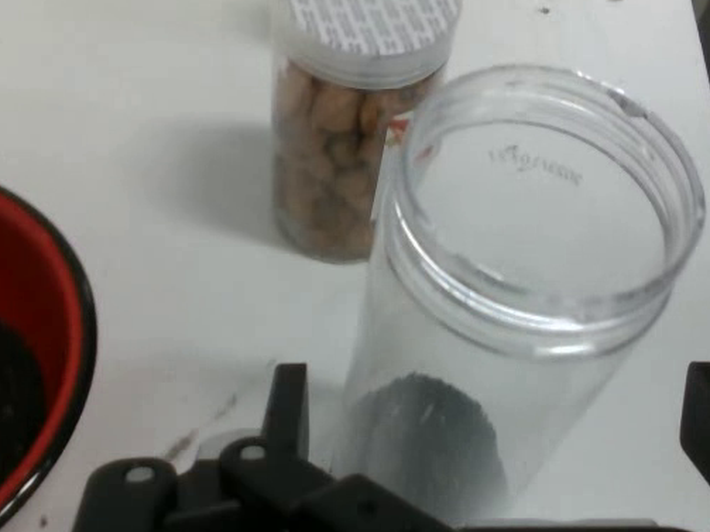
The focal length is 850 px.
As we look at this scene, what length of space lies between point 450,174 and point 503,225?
0.049 ft

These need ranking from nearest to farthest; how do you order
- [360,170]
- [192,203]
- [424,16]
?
[424,16], [360,170], [192,203]

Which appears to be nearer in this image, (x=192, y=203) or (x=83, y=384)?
(x=83, y=384)

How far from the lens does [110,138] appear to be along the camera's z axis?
0.397 meters

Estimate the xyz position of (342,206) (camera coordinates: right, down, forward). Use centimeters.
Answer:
(-0.5, -2.4, 34.0)

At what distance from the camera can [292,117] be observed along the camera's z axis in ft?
1.039

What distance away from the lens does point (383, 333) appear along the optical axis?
20.0cm

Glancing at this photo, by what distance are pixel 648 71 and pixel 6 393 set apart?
1.143 ft

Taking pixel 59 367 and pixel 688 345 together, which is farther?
pixel 688 345

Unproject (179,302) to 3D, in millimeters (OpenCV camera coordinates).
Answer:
(-72, 15, 352)

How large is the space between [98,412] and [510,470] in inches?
6.63

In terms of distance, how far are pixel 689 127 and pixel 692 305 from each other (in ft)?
0.355

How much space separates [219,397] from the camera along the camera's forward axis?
0.329 metres

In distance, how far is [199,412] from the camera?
0.325 meters

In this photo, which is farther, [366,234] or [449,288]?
[366,234]

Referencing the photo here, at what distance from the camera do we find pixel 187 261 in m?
0.363

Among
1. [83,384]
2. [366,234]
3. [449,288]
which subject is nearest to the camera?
[449,288]

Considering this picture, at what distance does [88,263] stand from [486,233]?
0.232m

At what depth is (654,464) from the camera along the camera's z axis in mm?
328

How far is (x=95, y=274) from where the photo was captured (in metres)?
0.356

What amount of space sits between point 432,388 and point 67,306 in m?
0.140

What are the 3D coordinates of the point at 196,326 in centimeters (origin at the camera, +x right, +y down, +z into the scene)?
(-6.4, 2.5, 34.6)

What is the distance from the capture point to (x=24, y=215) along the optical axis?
0.296 meters
